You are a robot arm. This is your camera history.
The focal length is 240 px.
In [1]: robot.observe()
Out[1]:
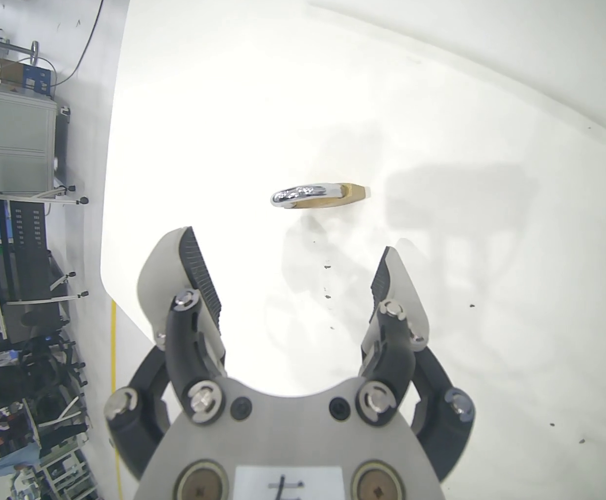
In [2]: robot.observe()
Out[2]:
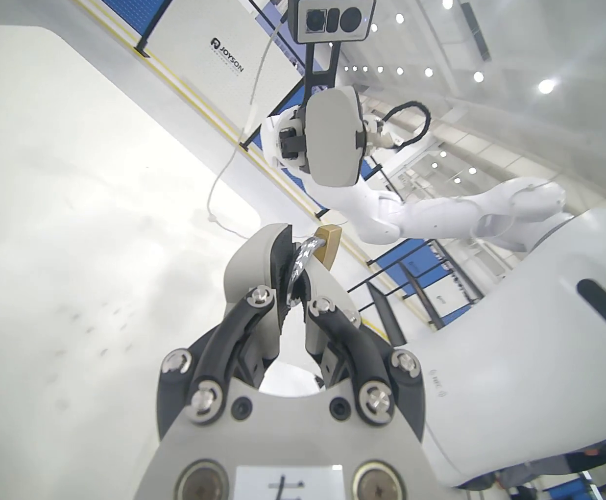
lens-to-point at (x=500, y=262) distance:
455.1 centimetres
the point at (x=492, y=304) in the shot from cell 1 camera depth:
13.7 centimetres
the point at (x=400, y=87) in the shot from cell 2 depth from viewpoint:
598.3 centimetres
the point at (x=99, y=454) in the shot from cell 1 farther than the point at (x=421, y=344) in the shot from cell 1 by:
296.1 centimetres
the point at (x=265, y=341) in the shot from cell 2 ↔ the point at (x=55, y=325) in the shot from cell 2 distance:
22.7 centimetres
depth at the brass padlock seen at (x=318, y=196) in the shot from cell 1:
11.3 centimetres
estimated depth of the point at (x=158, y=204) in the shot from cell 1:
25.9 centimetres
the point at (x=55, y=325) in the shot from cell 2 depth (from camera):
18.5 centimetres
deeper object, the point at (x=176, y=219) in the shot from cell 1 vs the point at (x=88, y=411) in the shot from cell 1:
The point at (x=88, y=411) in the shot from cell 1
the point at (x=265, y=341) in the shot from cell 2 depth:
8.8 centimetres
